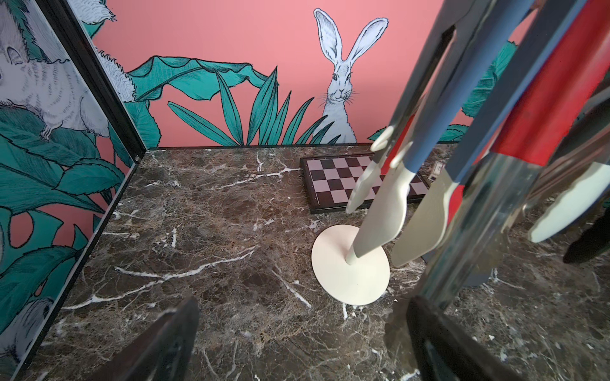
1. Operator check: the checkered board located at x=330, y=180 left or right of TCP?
right
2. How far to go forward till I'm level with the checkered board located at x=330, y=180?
about 0.370 m
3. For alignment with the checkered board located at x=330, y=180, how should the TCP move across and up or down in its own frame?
right: 0.068 m, down: 0.119 m
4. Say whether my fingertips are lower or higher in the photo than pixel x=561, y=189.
lower
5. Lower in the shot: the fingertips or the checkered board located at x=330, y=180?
the fingertips
